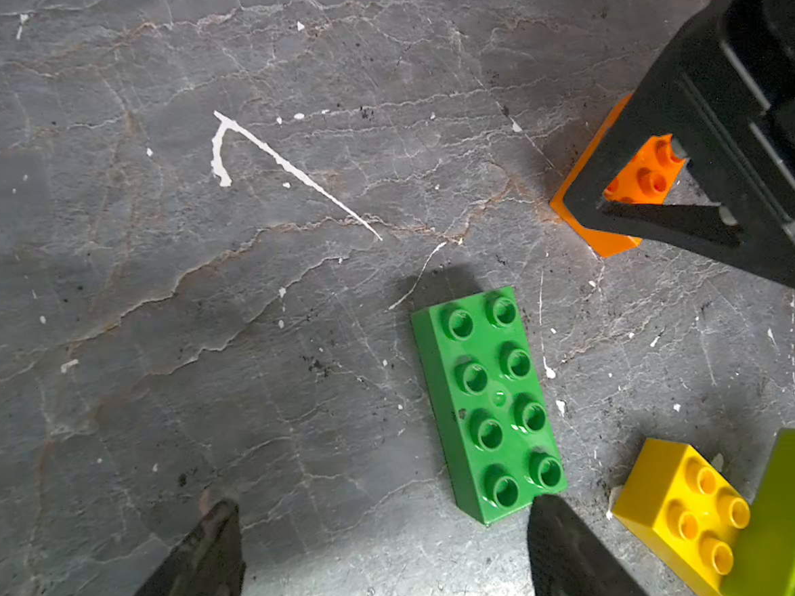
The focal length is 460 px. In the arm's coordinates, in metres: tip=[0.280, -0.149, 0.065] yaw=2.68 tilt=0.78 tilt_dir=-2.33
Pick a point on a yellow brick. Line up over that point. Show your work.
Yellow brick: at (682, 506)
Where the gripper would land: (344, 489)
Offset right in the image ≈ 0.111 m
Offset up in the image ≈ -0.007 m
Image right, in the arm's axes = (cos(yaw), sin(yaw)) = (cos(2.68), sin(2.68)) = (-0.895, 0.445)
Image up, in the arm's axes = (-sin(yaw), cos(yaw)) = (-0.445, -0.895)
Move = offset right · image right + offset up · image up = 0.111 · (-0.895, 0.445) + (-0.007) · (-0.445, -0.895) = (-0.096, 0.056) m
New position = tip + move = (0.280, -0.149) + (-0.096, 0.056) = (0.184, -0.093) m
Length of the move = √((-0.096)² + 0.056²) = 0.111 m
Lined up before the move (within 0.02 m)? 0.111 ≥ 0.02, so no
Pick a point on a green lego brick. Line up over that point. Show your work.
Green lego brick: at (469, 334)
Where the gripper would land: (344, 489)
Offset right in the image ≈ 0.034 m
Offset up in the image ≈ 0.044 m
Image right, in the arm's axes = (cos(yaw), sin(yaw)) = (cos(2.68), sin(2.68)) = (-0.895, 0.445)
Image up, in the arm's axes = (-sin(yaw), cos(yaw)) = (-0.445, -0.895)
Move = offset right · image right + offset up · image up = 0.034 · (-0.895, 0.445) + 0.044 · (-0.445, -0.895) = (-0.050, -0.024) m
New position = tip + move = (0.280, -0.149) + (-0.050, -0.024) = (0.230, -0.173) m
Length of the move = √((-0.050)² + (-0.024)²) = 0.055 m
Lined up before the move (within 0.02 m)? 0.055 ≥ 0.02, so no
